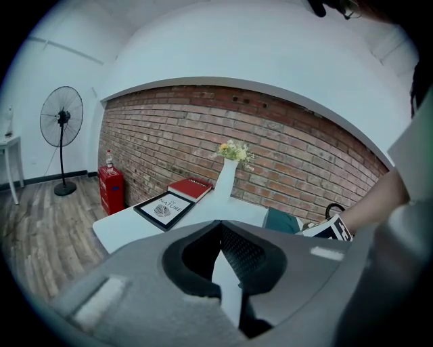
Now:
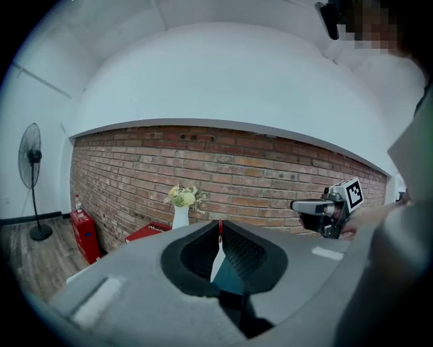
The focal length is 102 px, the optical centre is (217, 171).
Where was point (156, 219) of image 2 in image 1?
[196, 174]
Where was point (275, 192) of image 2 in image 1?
[314, 168]
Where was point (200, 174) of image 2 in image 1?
[249, 136]
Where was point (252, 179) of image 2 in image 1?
[297, 150]
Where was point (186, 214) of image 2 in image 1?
[234, 170]
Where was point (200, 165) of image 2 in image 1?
[250, 128]
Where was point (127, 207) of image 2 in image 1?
[165, 162]
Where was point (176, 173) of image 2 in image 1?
[224, 132]
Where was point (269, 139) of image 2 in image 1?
[316, 118]
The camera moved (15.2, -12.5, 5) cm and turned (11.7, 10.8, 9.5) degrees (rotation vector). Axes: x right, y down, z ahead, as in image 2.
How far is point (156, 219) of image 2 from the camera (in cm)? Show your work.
Same point in image 1: (196, 174)
Lens distortion: too large to triangulate
Estimated depth: about 59.6 cm
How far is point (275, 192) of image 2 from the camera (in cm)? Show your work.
Same point in image 1: (314, 168)
Lens distortion: too large to triangulate
Estimated depth: about 55.7 cm
